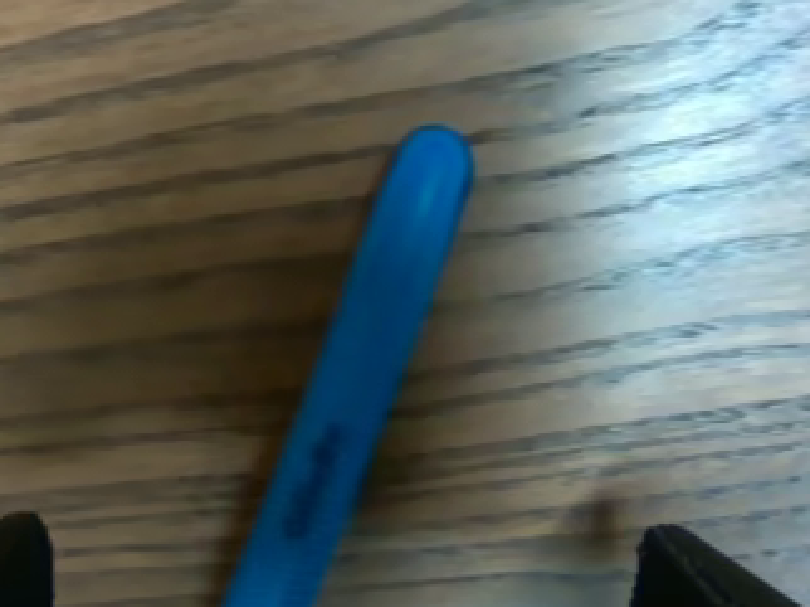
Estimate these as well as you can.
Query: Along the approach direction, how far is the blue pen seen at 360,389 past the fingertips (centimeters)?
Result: approx. 1.2 centimeters
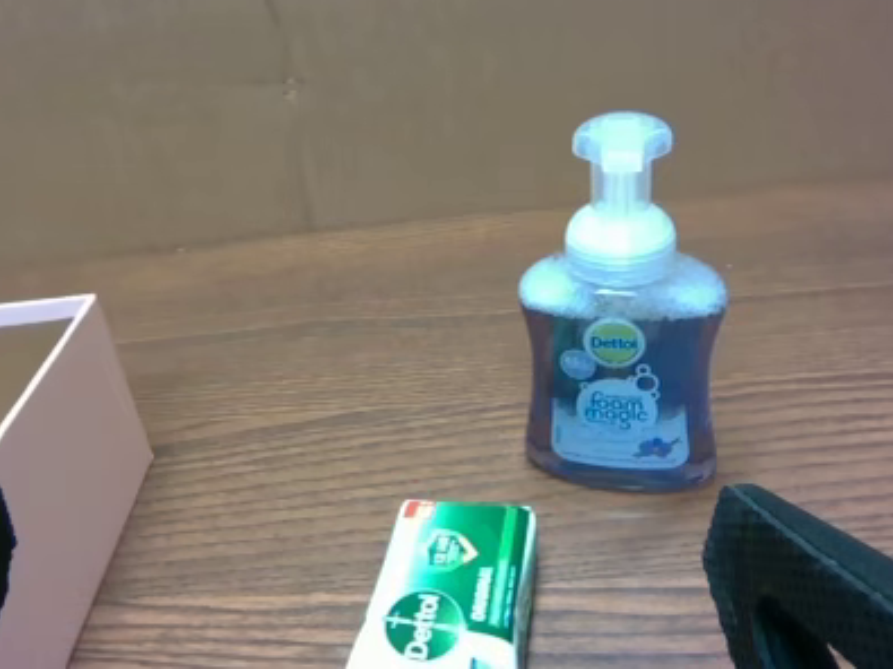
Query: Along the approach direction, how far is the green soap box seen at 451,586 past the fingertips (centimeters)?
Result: approx. 11.7 centimeters
